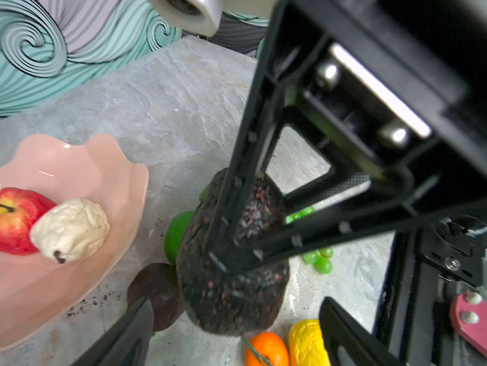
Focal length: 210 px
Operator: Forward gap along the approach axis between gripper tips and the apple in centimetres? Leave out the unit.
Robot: 12.4
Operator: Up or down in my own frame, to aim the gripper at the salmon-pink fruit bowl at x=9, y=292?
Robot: down
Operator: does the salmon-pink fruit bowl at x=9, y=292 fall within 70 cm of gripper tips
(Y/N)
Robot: Y
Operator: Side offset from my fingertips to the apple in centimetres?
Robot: left by 24.0
